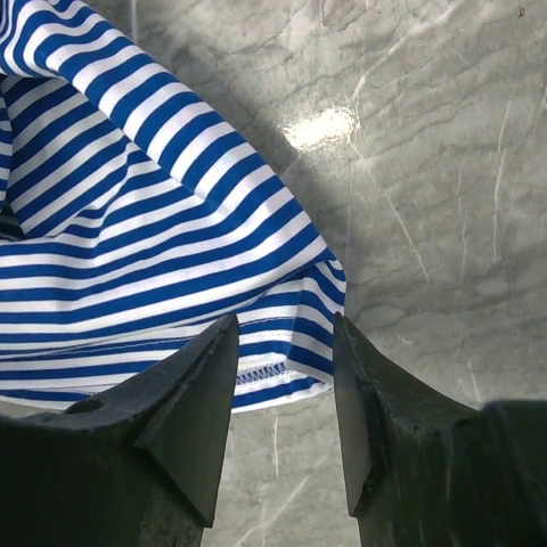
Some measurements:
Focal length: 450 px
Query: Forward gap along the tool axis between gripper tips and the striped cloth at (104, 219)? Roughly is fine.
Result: Roughly 2 in
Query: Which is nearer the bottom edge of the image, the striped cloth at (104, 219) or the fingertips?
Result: The fingertips
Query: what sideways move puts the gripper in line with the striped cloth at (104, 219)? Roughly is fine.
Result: 3 in left
